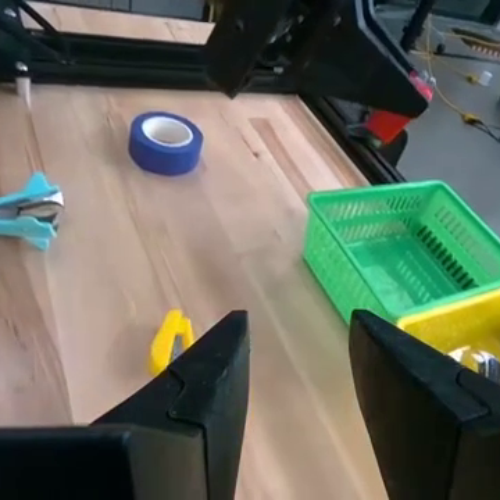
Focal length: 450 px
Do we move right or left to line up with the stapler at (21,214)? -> left
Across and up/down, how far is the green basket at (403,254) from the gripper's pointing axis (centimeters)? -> 11.5 cm to the right and 9.0 cm down
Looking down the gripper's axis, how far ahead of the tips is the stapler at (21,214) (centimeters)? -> 18.7 cm
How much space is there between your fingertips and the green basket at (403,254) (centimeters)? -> 31.7 cm
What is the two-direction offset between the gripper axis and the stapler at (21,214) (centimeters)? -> 17.0 cm to the left and 2.6 cm down
